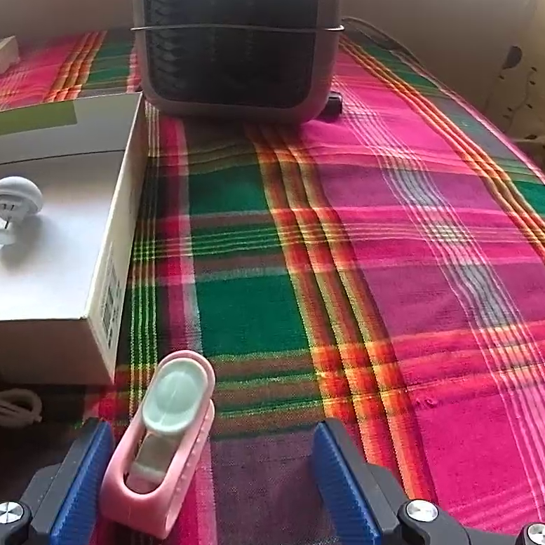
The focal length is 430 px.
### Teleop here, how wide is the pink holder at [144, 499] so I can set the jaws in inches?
0.8

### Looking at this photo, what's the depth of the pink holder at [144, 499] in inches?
3.9

